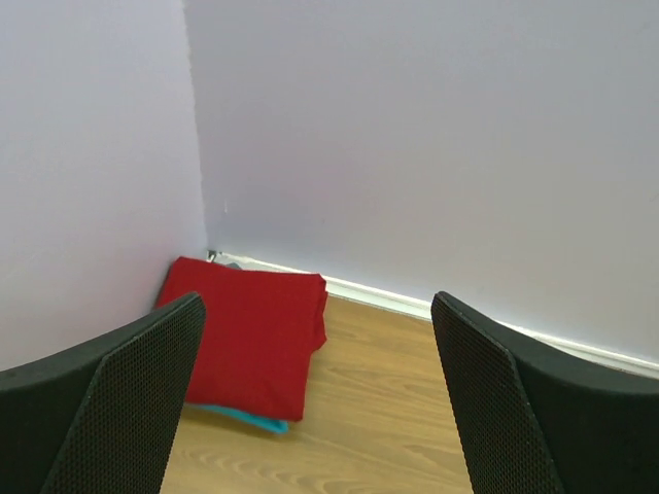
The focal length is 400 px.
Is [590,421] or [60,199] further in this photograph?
[60,199]

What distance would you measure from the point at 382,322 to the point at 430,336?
3.54 inches

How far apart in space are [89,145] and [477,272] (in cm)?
58.0

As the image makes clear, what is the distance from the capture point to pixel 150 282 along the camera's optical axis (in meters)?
0.583

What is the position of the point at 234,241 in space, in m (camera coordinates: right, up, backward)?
(-0.182, 0.021, -0.749)

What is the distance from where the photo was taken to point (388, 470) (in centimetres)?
54.9

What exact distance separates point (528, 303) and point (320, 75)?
51.9 centimetres

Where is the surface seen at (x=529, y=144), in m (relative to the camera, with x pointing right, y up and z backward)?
(0.250, 0.137, -0.507)

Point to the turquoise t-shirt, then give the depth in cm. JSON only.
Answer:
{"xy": [247, 417], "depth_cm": 52.8}

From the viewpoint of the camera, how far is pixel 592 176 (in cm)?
52.1

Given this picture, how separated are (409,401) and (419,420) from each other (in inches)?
1.21

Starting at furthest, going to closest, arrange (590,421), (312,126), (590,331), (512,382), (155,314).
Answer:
(590,331), (312,126), (155,314), (512,382), (590,421)

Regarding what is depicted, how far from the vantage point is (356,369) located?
648mm

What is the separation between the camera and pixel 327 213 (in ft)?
2.158

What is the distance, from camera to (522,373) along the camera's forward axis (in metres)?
0.081

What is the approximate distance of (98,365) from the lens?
83 mm

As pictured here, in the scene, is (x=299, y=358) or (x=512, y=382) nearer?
(x=512, y=382)

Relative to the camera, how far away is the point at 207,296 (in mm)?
604
